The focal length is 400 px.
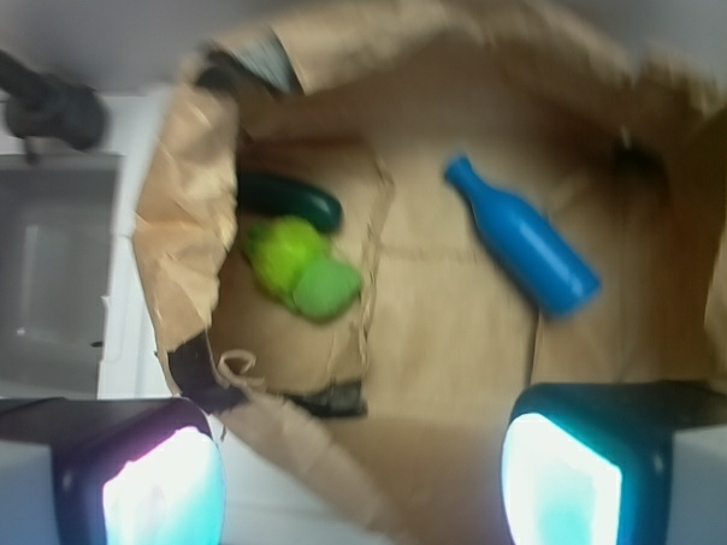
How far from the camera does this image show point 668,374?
22.2cm

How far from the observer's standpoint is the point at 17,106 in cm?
23.2

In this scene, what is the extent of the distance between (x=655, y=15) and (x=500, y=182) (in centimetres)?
11.9

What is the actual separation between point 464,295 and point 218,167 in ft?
0.53

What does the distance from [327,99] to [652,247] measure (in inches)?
8.42

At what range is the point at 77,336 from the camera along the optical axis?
328 millimetres

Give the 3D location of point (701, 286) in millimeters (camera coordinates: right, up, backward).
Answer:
(179, -7, -202)

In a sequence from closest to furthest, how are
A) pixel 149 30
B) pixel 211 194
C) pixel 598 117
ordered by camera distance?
1. pixel 211 194
2. pixel 598 117
3. pixel 149 30

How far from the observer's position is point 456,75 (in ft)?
0.72

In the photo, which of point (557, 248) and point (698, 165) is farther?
point (557, 248)

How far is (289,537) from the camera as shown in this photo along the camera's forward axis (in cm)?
22.9

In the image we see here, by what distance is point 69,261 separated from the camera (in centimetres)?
33.5

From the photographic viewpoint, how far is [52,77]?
0.782ft

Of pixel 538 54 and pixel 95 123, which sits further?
pixel 95 123

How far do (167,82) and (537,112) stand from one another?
0.25 meters

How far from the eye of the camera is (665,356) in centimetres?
22.5

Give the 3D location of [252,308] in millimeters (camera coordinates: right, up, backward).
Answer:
(-68, -22, -240)

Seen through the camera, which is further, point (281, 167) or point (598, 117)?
point (281, 167)

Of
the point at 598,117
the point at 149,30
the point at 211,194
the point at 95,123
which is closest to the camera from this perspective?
the point at 211,194

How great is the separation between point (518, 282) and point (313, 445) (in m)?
0.18

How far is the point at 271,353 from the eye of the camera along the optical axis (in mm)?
239

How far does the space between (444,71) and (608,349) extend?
189mm

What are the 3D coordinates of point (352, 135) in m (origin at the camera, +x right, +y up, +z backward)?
(-0.007, 0.087, -0.252)
